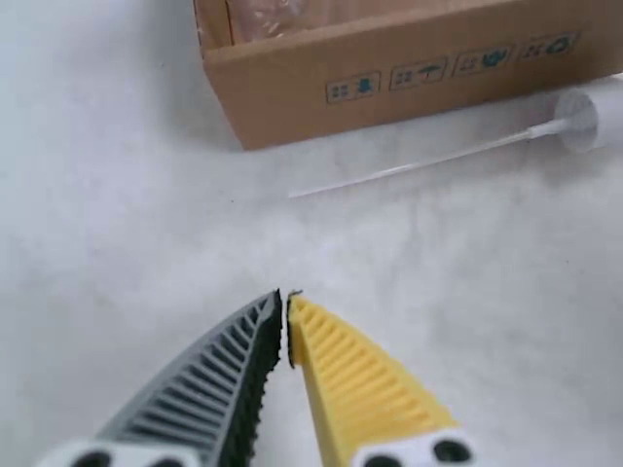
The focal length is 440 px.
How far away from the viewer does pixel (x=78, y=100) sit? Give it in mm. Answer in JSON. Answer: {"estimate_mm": 275}
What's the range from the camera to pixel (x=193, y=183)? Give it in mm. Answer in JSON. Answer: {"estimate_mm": 247}
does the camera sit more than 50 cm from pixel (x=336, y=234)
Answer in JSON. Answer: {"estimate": false}
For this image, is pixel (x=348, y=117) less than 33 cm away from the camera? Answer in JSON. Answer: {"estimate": true}
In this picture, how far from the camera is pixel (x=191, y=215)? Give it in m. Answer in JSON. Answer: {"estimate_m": 0.241}
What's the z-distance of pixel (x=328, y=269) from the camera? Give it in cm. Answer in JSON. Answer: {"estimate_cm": 22.8}
